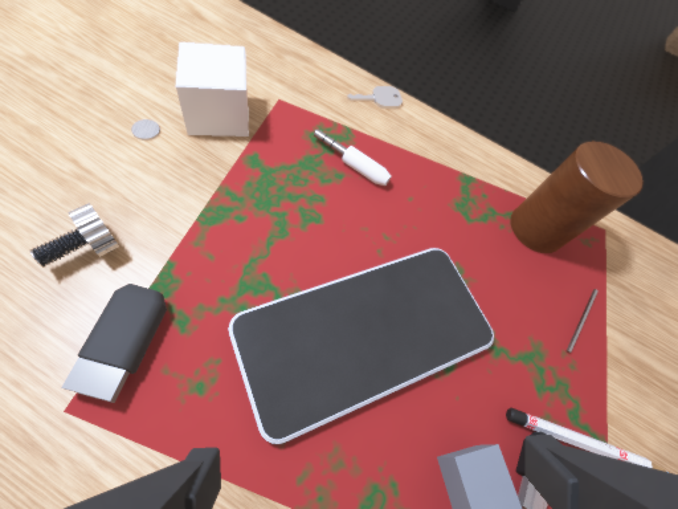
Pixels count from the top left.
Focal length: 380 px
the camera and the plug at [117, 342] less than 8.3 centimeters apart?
Nope.
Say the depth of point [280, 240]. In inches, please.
9.7 inches, roughly.
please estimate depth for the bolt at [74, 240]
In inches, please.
8.1 inches, roughly.
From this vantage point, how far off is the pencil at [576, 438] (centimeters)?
Maybe 21.3 centimeters.
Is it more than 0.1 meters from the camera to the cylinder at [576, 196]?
Yep.
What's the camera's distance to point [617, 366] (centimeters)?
About 24.6 centimeters.
